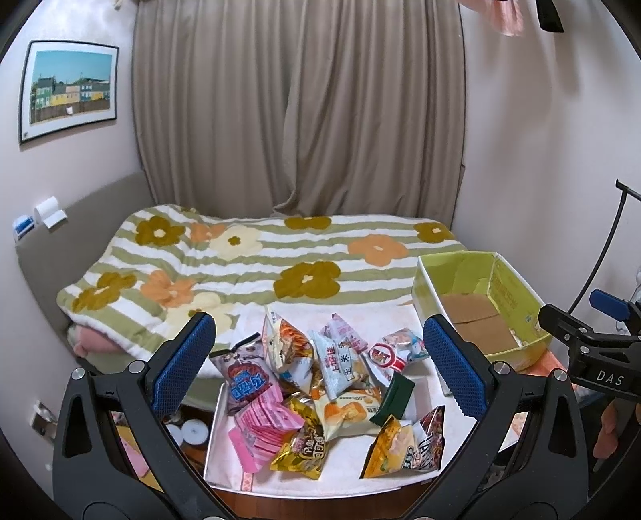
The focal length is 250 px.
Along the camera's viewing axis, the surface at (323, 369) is 30.6 centimetres out.
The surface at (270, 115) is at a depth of 112.6 centimetres.
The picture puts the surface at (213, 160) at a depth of 119.9 centimetres.
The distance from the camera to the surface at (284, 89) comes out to 106.3 centimetres.
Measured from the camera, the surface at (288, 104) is 107.0 centimetres away.
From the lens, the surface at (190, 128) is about 110.7 centimetres away.
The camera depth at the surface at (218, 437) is 24.5 centimetres.
